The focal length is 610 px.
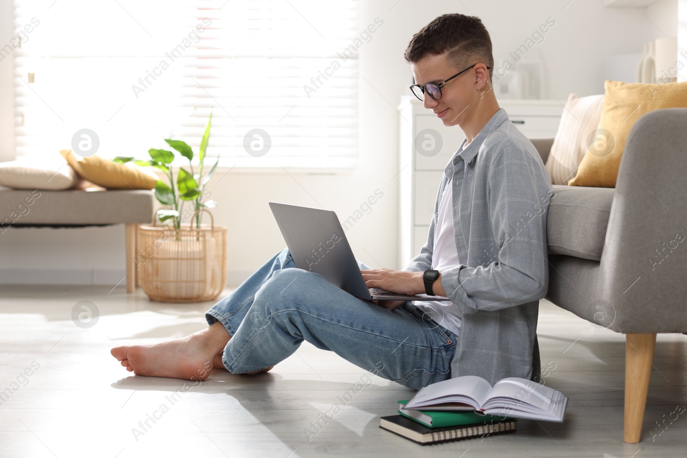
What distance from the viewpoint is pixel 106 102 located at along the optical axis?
3445 mm

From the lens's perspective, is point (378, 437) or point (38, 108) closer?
point (378, 437)

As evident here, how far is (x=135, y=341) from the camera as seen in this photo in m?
1.97

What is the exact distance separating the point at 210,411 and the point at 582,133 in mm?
1510

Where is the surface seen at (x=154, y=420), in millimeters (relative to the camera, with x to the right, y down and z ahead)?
(-390, 395, 1252)

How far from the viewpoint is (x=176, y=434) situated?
1.18m

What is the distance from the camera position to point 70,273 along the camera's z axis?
3471 mm

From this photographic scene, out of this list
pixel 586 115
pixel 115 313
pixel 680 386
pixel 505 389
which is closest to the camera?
pixel 505 389

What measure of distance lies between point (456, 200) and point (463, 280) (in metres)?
0.21

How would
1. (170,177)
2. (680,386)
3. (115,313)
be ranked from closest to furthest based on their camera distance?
(680,386) < (115,313) < (170,177)

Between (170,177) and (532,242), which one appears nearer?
(532,242)

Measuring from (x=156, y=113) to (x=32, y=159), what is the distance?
73 cm

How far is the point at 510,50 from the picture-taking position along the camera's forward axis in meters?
3.43

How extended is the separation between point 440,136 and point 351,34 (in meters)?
0.91

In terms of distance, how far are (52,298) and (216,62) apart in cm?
155

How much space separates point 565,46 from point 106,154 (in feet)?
8.77

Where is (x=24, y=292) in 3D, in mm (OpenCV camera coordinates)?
(-1590, 319, 3020)

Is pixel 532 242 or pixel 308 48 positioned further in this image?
pixel 308 48

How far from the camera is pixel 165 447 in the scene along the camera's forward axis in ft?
3.65

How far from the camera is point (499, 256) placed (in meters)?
1.15

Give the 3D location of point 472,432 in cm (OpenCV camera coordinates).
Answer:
(25, 39, 116)

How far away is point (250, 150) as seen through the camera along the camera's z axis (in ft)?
11.4

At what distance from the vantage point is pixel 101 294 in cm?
301
